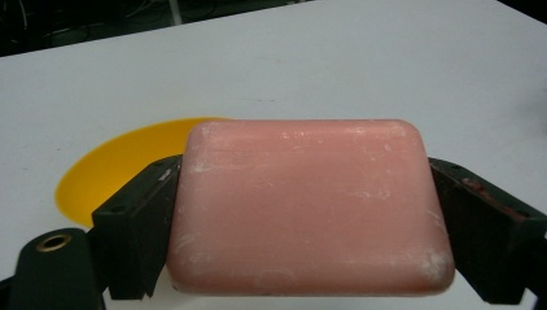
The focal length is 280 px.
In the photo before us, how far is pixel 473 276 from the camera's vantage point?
72 millimetres

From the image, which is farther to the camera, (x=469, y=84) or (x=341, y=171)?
(x=469, y=84)

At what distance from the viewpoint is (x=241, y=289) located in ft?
0.220

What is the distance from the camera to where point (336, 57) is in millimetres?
340

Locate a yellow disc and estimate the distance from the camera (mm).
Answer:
(116, 170), 186 mm

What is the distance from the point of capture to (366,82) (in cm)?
31.5

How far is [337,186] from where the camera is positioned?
0.245 ft

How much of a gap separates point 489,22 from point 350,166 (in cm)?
49.7

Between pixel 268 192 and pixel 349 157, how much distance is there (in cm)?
2.4

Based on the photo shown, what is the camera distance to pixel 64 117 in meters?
0.262

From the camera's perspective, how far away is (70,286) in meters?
0.050

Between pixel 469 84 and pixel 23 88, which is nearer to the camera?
pixel 23 88

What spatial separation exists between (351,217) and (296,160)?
0.021 m

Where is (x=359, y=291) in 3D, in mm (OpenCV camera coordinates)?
(21, 33, 67)

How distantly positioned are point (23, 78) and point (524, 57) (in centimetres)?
59.2

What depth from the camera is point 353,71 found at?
32.4 cm

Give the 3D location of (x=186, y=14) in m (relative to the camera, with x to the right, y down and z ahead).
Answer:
(-0.479, -0.766, 1.530)

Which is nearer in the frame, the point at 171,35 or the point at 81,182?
the point at 81,182
